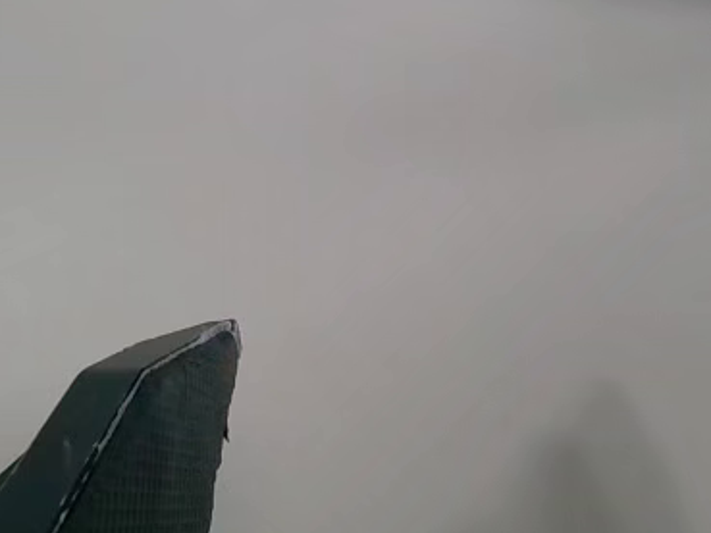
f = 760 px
<question>Give me the depth of the spot at <411, 497>. Measure in inches. Reply in plain English.</question>
<answer>The z-distance from the camera to the spot at <411, 497> is 4.5 inches.</answer>
<question>The spot at <62, 445> — depth? Measure in inches. Reply in plain English.</question>
<answer>The depth of the spot at <62, 445> is 2.7 inches.</answer>
<question>Tell me the distance from the viewpoint to the spot at <22, 460>. Measure in inches. Reply in plain English.</question>
<answer>The camera is separated from the spot at <22, 460> by 2.7 inches.</answer>
<question>is the spot at <62, 458> nearer to camera compared to the spot at <646, 497></question>
<answer>yes</answer>
<question>quick q: the spot at <686, 508> under 3.2 inches from the cam?</question>
<answer>no</answer>
<question>Guess how far the spot at <594, 514> is from the lens. Measure in inches. Reply in plain English.</question>
<answer>The camera sees the spot at <594, 514> at a depth of 4.4 inches.</answer>
